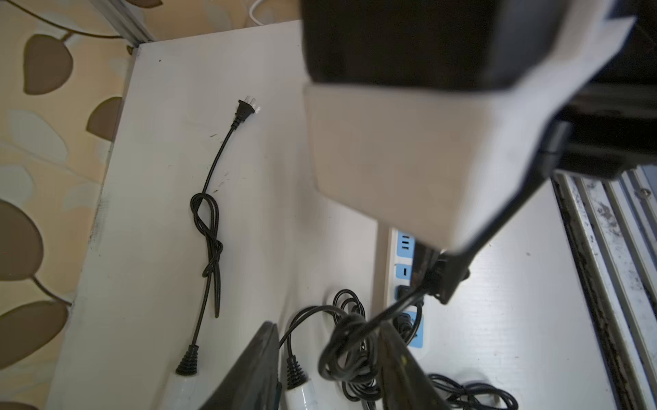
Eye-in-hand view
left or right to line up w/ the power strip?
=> Right, no doubt.
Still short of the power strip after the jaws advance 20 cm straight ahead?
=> no
